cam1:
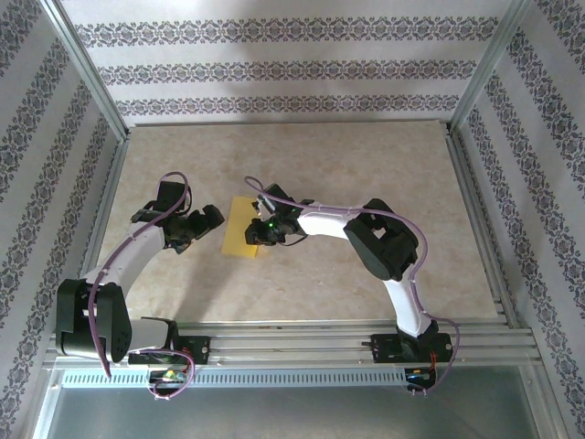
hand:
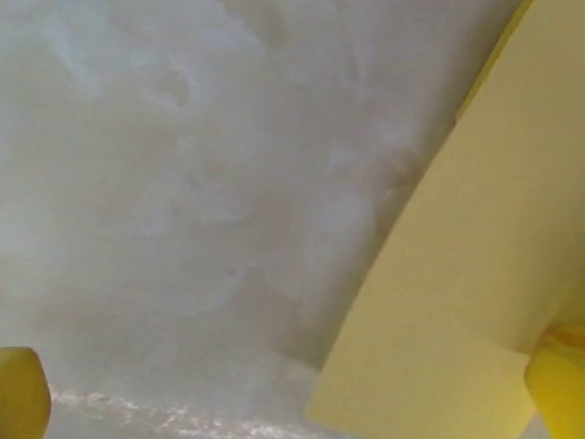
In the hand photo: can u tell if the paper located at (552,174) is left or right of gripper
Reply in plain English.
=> right
